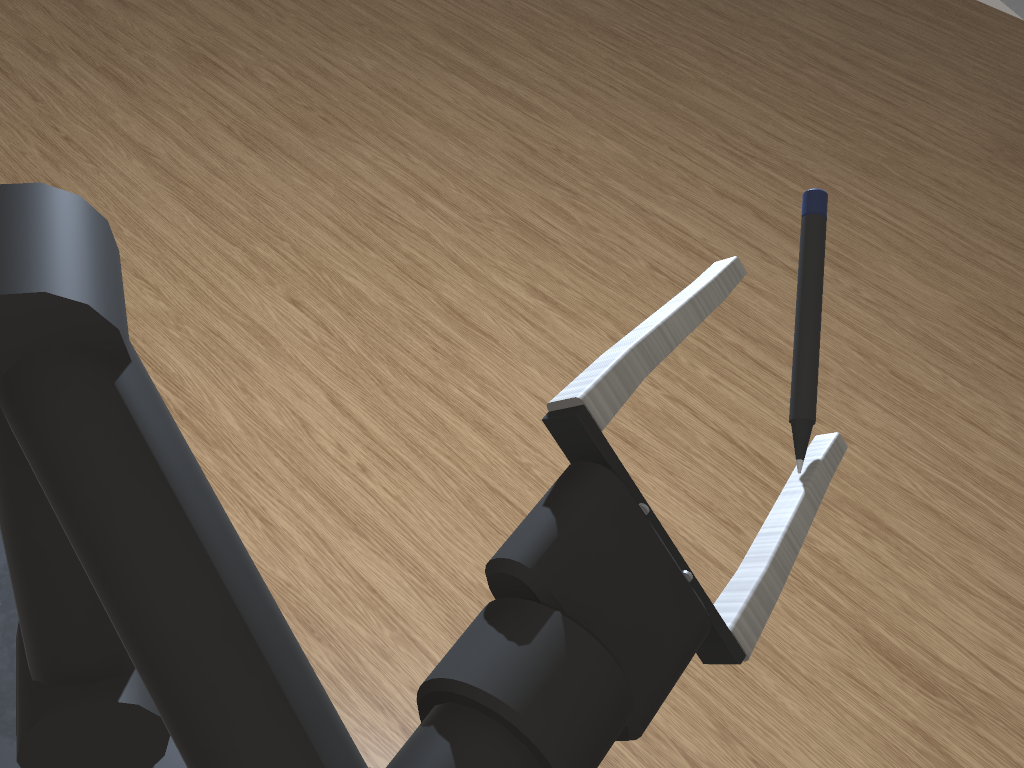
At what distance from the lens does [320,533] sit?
2139mm

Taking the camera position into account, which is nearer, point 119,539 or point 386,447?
point 119,539

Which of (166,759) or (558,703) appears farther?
(166,759)

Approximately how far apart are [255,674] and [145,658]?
0.036 meters

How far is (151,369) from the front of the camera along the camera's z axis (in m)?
2.415

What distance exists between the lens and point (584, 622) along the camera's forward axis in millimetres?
460

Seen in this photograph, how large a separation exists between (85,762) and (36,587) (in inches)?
3.98

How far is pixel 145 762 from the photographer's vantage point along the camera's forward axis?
580mm

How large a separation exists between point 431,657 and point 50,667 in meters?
1.452

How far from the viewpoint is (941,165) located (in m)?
3.484

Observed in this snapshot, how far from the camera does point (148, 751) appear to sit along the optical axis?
1.890 feet

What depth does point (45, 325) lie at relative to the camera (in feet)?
1.391

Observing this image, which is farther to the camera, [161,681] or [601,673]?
[601,673]

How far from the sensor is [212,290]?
2.634m

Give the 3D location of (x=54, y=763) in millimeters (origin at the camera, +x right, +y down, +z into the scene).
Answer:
(-199, 165, 563)

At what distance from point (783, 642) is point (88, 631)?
1688 mm

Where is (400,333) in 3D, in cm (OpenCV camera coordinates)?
(-22.4, -10.1, 259.7)

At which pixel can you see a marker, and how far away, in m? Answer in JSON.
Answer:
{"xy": [808, 320], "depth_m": 0.595}
